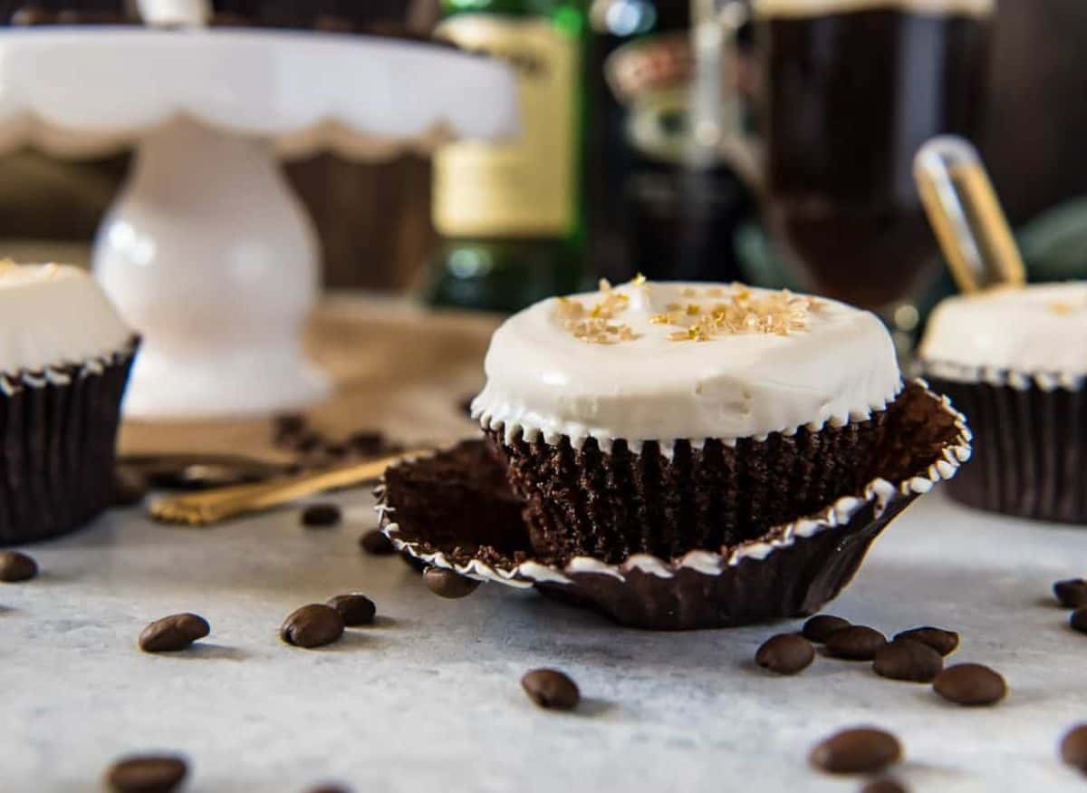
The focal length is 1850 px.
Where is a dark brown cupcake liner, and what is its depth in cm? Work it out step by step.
Pixel: (686, 582)
Edges: (399, 547), (968, 456)
Apparent span = sqrt((968 - 399)**2 + (547 - 456)**2) = 576 px
True span ~ 9.2 cm
Depth = focal length * true span / apparent span = 1850 * 9.2 / 576 = 29.5 cm
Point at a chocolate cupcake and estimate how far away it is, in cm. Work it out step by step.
Pixel: (685, 416)
Edges: (489, 435), (900, 390)
Apparent span = sqrt((900 - 489)**2 + (435 - 390)**2) = 413 px
True span ~ 6.5 cm
Depth = focal length * true span / apparent span = 1850 * 6.5 / 413 = 29.1 cm
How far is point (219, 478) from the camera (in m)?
0.396
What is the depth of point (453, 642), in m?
0.295
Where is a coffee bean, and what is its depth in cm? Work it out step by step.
Pixel: (857, 751)
Edges: (809, 757), (901, 746)
Apparent span = sqrt((901 - 809)**2 + (757 - 746)**2) = 93 px
True span ~ 1.3 cm
Depth = focal length * true span / apparent span = 1850 * 1.3 / 93 = 25.9 cm
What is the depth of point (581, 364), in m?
0.287
